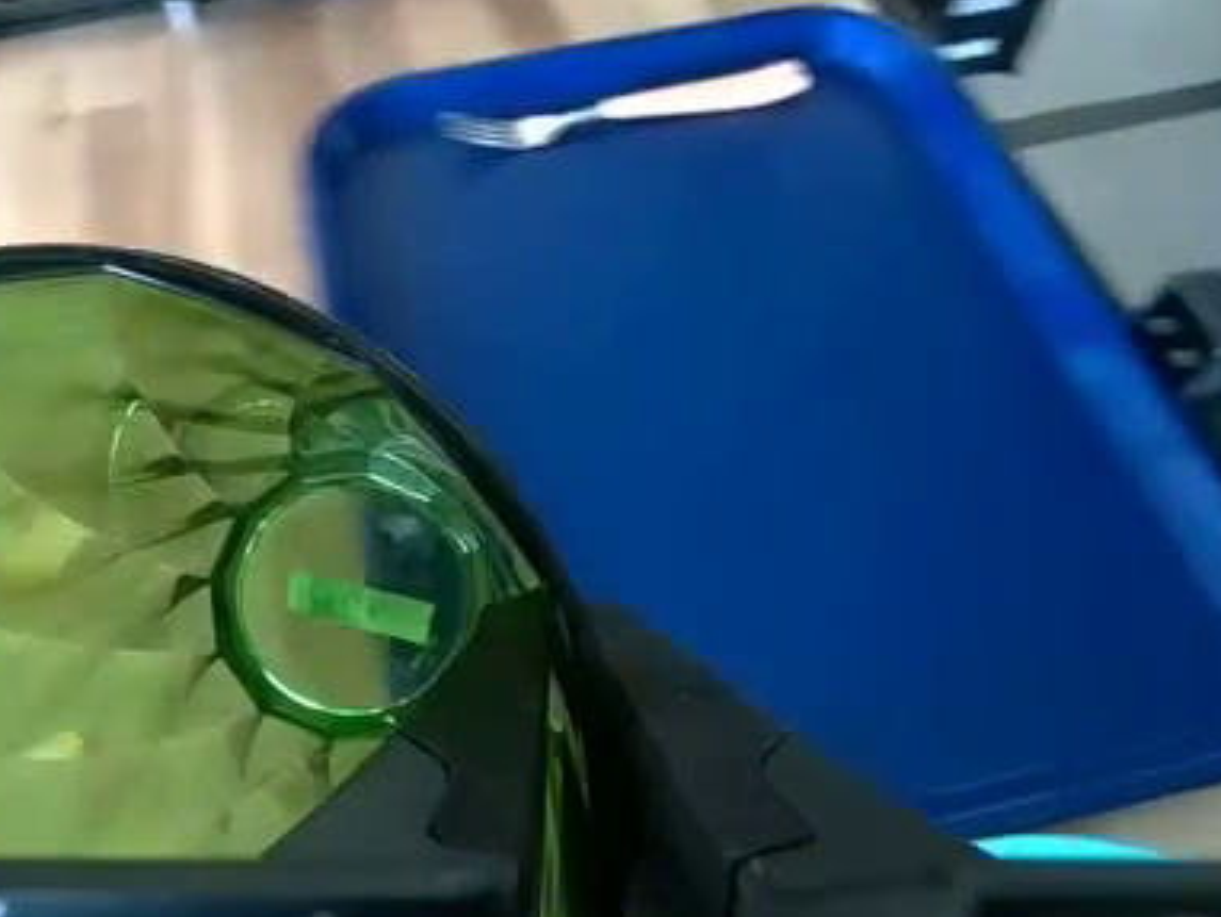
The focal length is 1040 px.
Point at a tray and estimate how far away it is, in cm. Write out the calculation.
Location: (762, 321)
Edges: (522, 57), (1174, 791)
Size in pixels = √((1174 − 522)² + (791 − 57)²) = 982 px
Actual size ≈ 47.5 cm
Depth = focal length × actual size ÷ size in pixels = 1040 × 47.5 ÷ 982 = 50.3 cm
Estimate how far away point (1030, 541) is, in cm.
43.8
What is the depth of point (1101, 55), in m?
1.764
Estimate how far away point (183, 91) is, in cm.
63.4
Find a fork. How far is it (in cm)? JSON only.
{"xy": [746, 91], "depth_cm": 60.1}
